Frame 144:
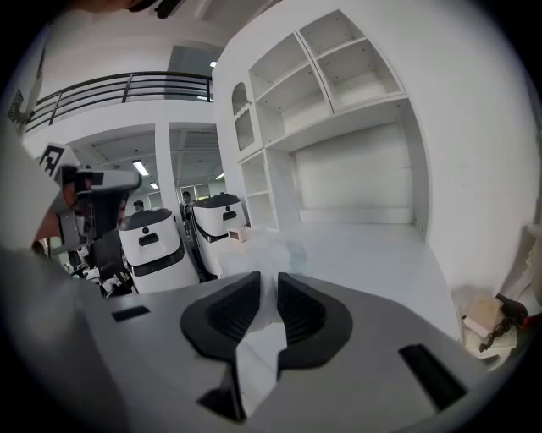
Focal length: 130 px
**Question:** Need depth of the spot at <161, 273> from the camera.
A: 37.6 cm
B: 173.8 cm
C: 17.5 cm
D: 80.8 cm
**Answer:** D

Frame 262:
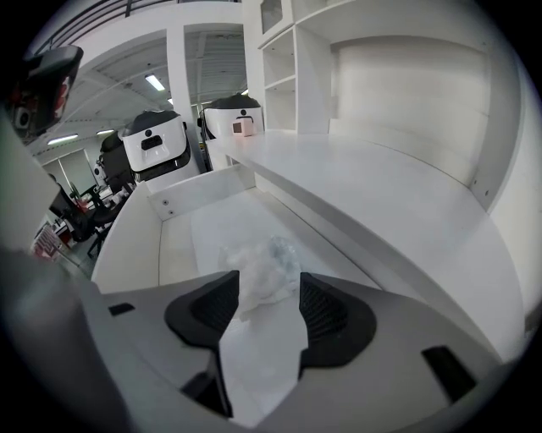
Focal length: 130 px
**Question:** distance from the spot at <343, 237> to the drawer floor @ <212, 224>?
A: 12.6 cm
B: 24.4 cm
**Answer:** B

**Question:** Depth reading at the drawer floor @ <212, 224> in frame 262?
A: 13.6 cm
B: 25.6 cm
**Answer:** B

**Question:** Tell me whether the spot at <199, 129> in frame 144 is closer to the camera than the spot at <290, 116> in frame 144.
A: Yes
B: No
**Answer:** B

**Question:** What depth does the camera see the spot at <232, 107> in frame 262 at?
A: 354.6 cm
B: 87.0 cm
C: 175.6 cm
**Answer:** B

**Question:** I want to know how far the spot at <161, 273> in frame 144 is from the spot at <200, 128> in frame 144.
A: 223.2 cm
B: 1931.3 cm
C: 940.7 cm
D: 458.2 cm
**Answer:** A

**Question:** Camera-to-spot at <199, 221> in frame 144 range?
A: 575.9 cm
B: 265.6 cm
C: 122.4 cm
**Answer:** C

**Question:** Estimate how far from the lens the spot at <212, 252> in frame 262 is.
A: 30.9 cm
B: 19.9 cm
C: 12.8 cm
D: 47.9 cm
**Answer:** B

